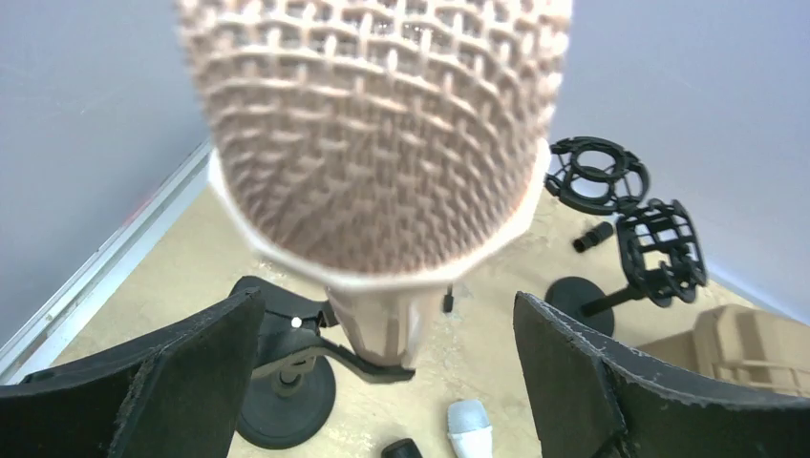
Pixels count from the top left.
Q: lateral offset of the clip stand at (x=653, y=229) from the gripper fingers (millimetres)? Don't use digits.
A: two hundred fifty-two millimetres to the right
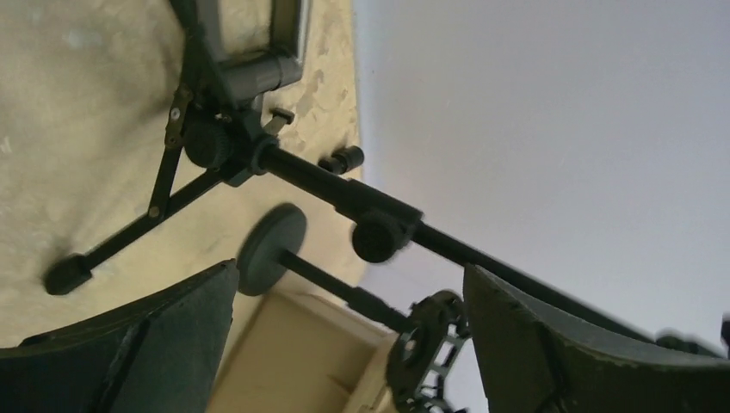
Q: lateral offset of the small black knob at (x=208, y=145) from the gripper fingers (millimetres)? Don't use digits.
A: sixty-seven millimetres to the left
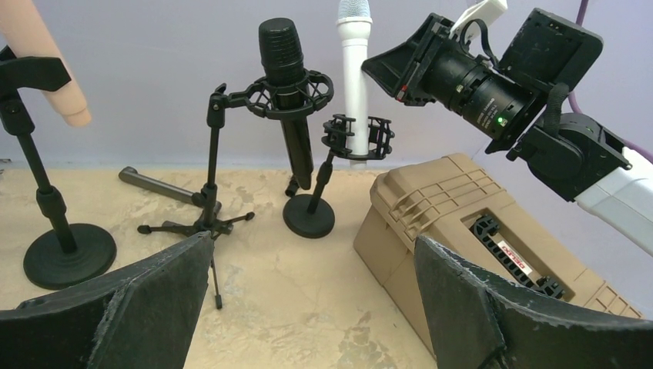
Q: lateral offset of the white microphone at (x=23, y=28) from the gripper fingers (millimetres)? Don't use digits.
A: two hundred fifty-four millimetres to the left
